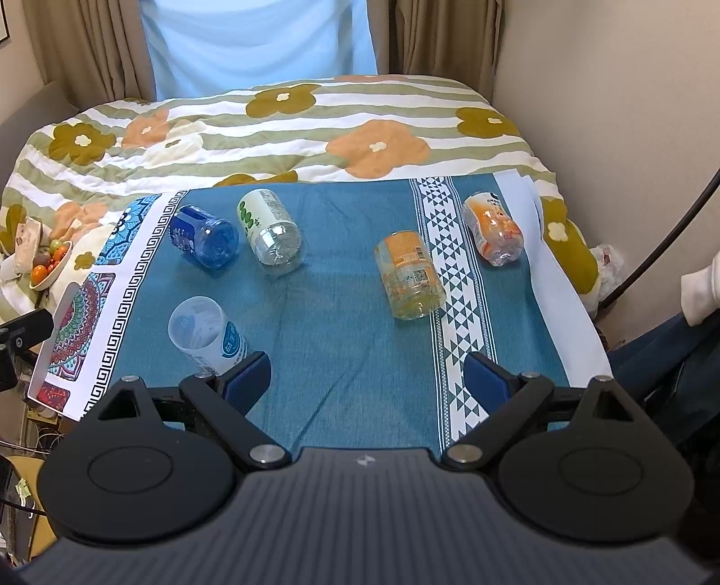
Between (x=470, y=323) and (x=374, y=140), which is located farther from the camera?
(x=374, y=140)

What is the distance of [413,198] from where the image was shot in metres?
0.496

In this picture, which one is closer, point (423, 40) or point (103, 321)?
point (103, 321)

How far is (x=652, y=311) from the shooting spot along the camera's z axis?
1.875ft

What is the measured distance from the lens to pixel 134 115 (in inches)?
44.45

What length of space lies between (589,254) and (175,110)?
1483 mm

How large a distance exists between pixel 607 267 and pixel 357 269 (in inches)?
27.76

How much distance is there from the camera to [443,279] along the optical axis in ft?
1.326

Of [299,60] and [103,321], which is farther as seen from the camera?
[299,60]

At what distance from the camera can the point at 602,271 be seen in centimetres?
69.7

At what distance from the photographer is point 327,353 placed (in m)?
0.350

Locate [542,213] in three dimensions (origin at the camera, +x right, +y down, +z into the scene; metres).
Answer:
(0.242, -0.086, 0.406)

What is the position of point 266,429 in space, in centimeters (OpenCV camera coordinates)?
(-9.6, 15.1, 29.7)

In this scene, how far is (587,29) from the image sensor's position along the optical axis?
59.8 centimetres

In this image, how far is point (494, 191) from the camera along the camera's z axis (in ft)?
1.646

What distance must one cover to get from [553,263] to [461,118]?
85.0cm

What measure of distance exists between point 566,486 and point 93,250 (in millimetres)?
1019

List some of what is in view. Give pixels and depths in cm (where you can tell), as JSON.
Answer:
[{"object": "dark cable", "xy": [666, 239]}, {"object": "white-and-blue cup", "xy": [205, 335]}, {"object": "blue cup", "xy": [203, 236], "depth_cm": 38.1}, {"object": "teal cloth", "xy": [342, 315], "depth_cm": 37.7}]
